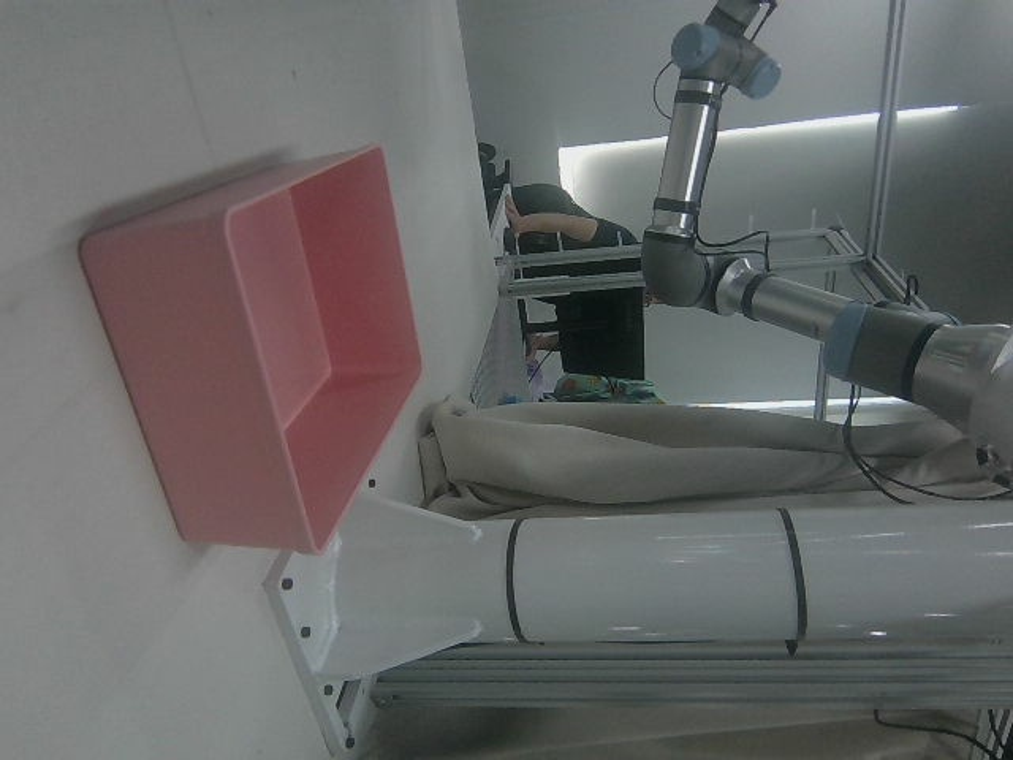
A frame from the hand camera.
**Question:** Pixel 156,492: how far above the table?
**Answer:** Measured up from the table, pixel 156,492 is at 0.0 inches.

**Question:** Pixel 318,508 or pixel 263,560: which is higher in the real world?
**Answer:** Of pixel 318,508 and pixel 263,560, pixel 318,508 is higher.

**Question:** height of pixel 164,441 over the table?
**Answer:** Measured up from the table, pixel 164,441 is at 0.6 inches.

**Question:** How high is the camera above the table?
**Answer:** The lens's height over the table is 12.5 inches.

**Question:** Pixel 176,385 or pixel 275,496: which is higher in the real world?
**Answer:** Of pixel 176,385 and pixel 275,496, pixel 275,496 is higher.

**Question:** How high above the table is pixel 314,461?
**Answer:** Relative to the table, the height of pixel 314,461 is 2.1 inches.

